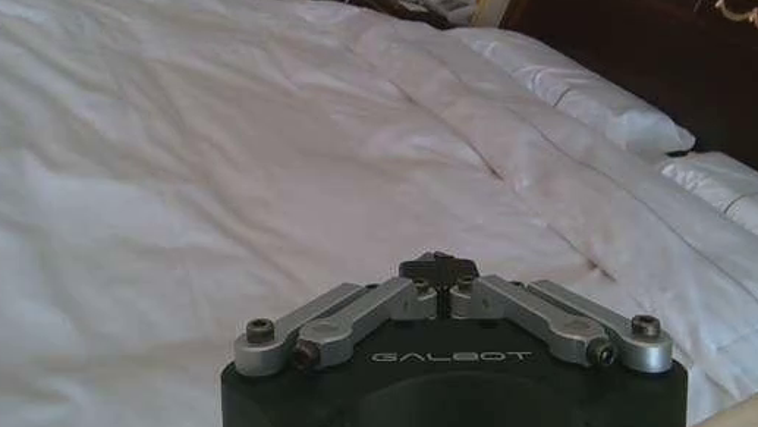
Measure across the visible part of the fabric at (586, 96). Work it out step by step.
Real span ~ 79.6 cm
Edges: (472, 28), (676, 150)
Span in pixels = sqrt((676 - 472)**2 + (150 - 28)**2) = 238 px
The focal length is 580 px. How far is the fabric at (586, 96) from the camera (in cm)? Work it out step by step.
Depth = focal length * real span / span in pixels = 580 * 79.6 / 238 = 194.0 cm
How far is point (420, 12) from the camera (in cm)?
231.5
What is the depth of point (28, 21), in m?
0.906
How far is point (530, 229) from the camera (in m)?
0.925
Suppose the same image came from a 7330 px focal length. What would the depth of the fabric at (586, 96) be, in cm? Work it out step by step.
Depth = focal length * real span / span in pixels = 7330 * 79.6 / 238 = 2451.5 cm
